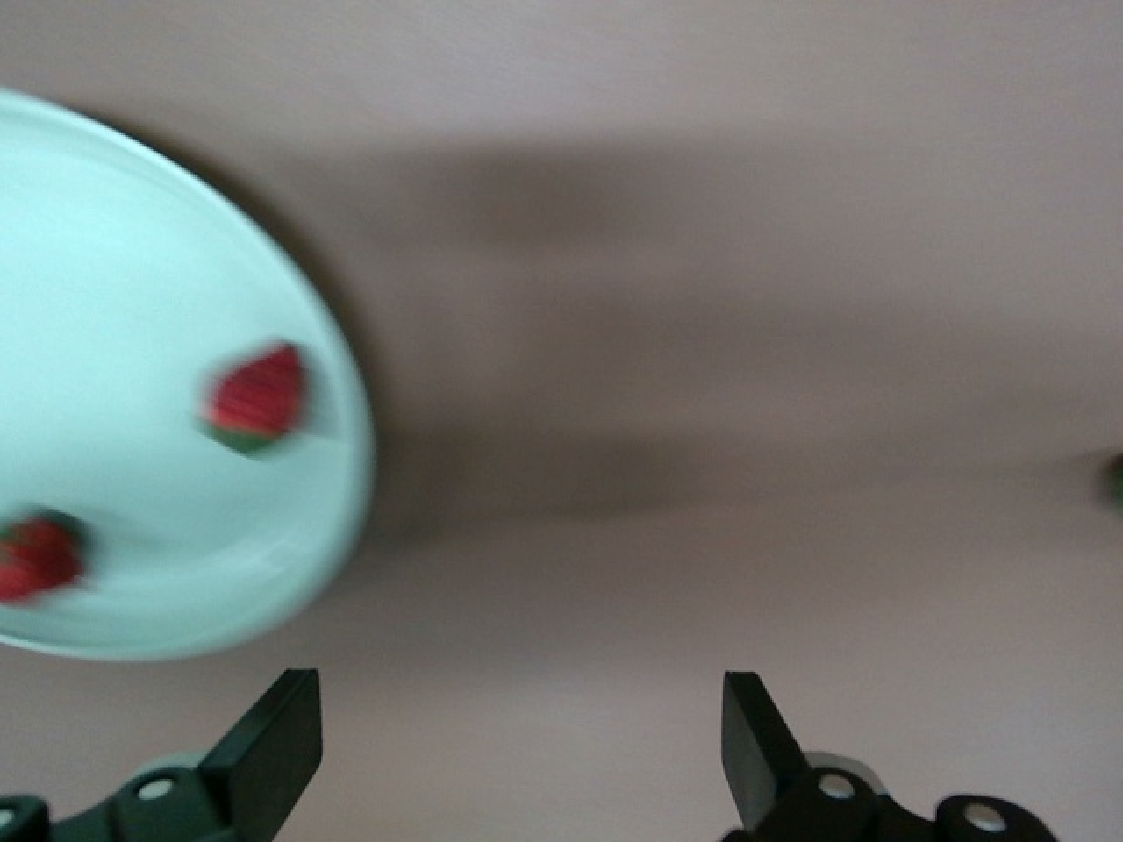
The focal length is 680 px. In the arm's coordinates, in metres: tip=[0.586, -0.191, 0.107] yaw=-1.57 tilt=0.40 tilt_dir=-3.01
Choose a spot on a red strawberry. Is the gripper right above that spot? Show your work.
Red strawberry: at (255, 407)
Where the gripper would land: (522, 455)
Error right in the image ~ -0.085 m
Error up in the image ~ 0.036 m
Image right, in the arm's axes = (cos(yaw), sin(yaw)) = (cos(-1.57), sin(-1.57)) = (0.001, -1.000)
Image up, in the arm's axes = (-sin(yaw), cos(yaw)) = (1.000, 0.001)
Move = error right * image right + error up * image up = -0.085 * (0.001, -1.000) + 0.036 * (1.000, 0.001) = (0.036, 0.085) m
Goal = tip + move = (0.586, -0.191) + (0.036, 0.085) = (0.622, -0.106) m
Length of the move = sqrt(0.036**2 + 0.085**2) = 0.092 m
Lined up (within 0.02 m)? 0.092 >= 0.02, so no
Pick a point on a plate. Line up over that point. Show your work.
Plate: at (143, 285)
Where the gripper would land: (522, 455)
Error right in the image ~ -0.121 m
Error up in the image ~ 0.072 m
Image right, in the arm's axes = (cos(yaw), sin(yaw)) = (cos(-1.57), sin(-1.57)) = (0.001, -1.000)
Image up, in the arm's axes = (-sin(yaw), cos(yaw)) = (1.000, 0.001)
Move = error right * image right + error up * image up = -0.121 * (0.001, -1.000) + 0.072 * (1.000, 0.001) = (0.072, 0.121) m
Goal = tip + move = (0.586, -0.191) + (0.072, 0.121) = (0.658, -0.070) m
Length of the move = sqrt(0.072**2 + 0.121**2) = 0.141 m
Lined up before the move (within 0.02 m)? 0.141 >= 0.02, so no
